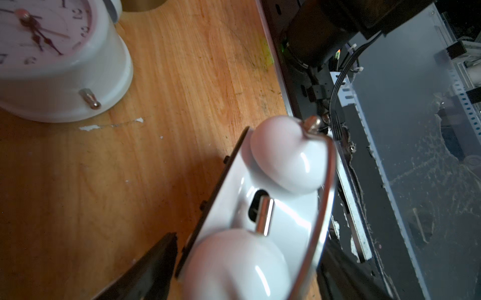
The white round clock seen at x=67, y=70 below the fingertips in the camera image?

No.

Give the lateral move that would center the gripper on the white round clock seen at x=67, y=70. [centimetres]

I'd say 9.9 cm left.

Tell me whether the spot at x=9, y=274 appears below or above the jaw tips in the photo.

In the photo, the spot at x=9, y=274 is below the jaw tips.

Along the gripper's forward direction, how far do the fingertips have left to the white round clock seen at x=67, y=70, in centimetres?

About 4.0 cm, forward only.

